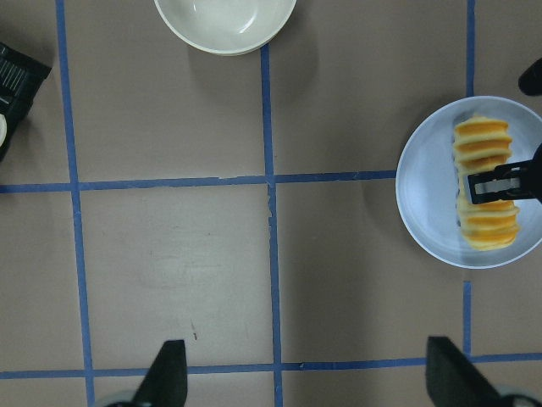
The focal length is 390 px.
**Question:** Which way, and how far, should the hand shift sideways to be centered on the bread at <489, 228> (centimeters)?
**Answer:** About 23.1 centimeters right, I think.

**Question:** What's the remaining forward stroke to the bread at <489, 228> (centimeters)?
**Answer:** Still 28.9 centimeters.

